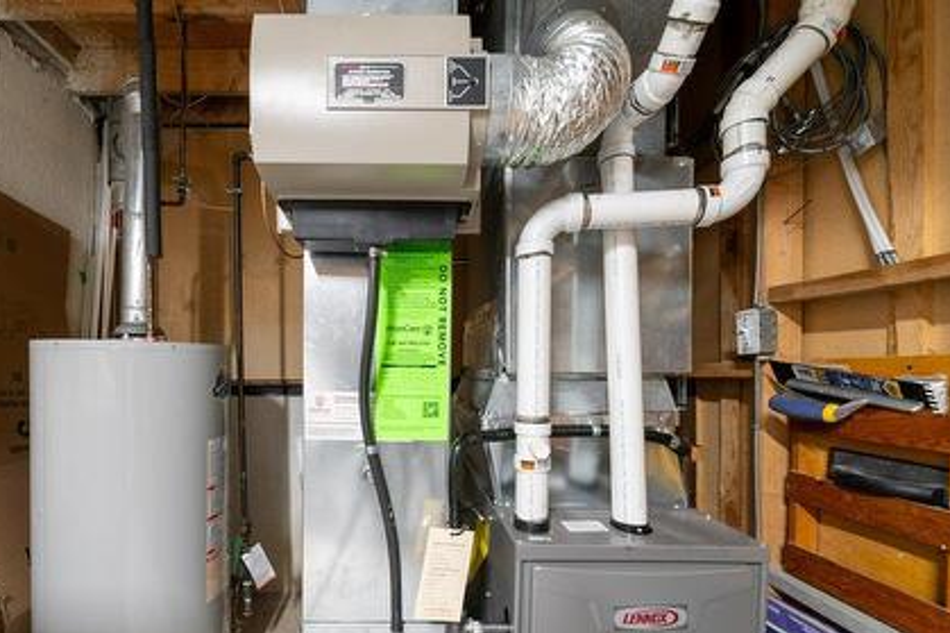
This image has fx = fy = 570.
the wire bundle at 826,114 width (real): 14 inches
the wire bundle at 826,114 depth from viewpoint: 47 inches
